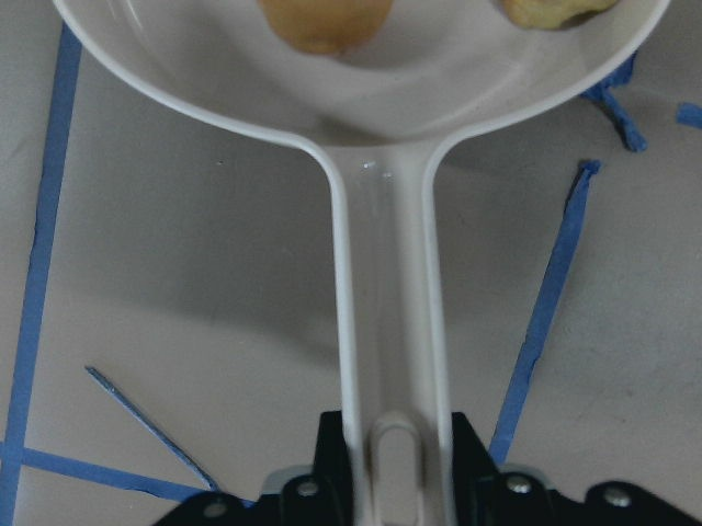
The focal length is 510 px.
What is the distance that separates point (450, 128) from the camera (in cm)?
20.7

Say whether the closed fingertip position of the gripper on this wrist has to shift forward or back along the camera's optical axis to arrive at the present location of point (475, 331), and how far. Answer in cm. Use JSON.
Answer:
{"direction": "forward", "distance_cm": 8.2}

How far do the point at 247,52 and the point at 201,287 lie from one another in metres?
0.107

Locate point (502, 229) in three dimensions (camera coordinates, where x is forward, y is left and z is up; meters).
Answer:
(0.235, -0.069, 0.016)

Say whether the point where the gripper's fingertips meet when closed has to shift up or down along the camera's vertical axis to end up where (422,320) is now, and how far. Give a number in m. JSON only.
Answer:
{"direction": "up", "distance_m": 0.042}

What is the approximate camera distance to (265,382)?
0.247m

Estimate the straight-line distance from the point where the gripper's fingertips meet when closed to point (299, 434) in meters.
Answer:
0.103

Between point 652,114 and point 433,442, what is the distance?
18.3 centimetres

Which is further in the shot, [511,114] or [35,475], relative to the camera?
[35,475]

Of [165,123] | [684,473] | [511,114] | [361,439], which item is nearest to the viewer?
[361,439]

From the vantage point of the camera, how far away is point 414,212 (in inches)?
5.83

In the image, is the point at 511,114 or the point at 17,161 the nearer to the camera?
the point at 511,114

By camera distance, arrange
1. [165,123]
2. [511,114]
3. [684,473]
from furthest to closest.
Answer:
[684,473] > [165,123] > [511,114]

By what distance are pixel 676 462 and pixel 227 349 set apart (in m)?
0.230

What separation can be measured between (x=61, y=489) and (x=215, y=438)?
0.084 meters

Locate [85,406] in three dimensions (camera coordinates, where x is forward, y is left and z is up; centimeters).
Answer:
(25.0, 13.2, -6.9)

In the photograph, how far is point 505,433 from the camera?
0.251m

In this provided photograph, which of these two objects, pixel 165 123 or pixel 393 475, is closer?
pixel 393 475

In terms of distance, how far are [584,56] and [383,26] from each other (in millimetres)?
82

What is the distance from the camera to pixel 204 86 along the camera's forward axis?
203 mm

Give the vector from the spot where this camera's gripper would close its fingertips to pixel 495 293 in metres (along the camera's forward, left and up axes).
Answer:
(0.080, -0.054, 0.044)

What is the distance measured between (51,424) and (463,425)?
21.2cm

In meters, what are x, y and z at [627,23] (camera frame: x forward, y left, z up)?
(0.171, -0.092, 0.082)

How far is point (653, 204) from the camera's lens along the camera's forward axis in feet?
0.764

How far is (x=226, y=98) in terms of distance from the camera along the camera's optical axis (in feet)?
0.670

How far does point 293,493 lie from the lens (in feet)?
0.365

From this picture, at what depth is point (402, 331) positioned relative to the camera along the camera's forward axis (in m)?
0.148
